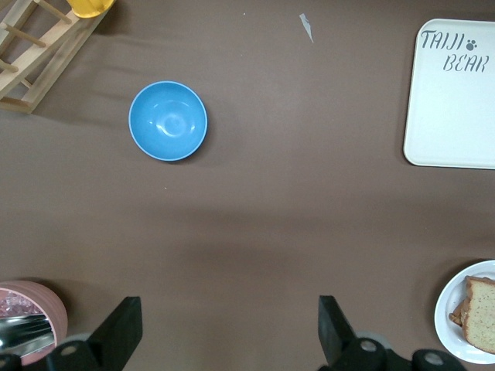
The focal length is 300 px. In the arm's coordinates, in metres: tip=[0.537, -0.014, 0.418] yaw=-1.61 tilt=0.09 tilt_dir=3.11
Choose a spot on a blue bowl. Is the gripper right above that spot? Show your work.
Blue bowl: at (168, 120)
Going straight down, the gripper lands at: (244, 183)
Error right in the picture ≈ -0.137 m
Error up in the picture ≈ 0.121 m
Picture right, in the arm's axes = (cos(yaw), sin(yaw)) = (cos(-1.61), sin(-1.61)) = (-0.039, -0.999)
Picture up, in the arm's axes = (-sin(yaw), cos(yaw)) = (0.999, -0.039)
Move = error right × picture right + error up × picture up = -0.137 × (-0.039, -0.999) + 0.121 × (0.999, -0.039) = (0.126, 0.132) m
Target = tip + move = (0.537, -0.014) + (0.126, 0.132) = (0.663, 0.118) m
Distance to move = √(0.126² + 0.132²) = 0.182 m
Lined up (within 0.02 m)? 0.182 ≥ 0.02, so no
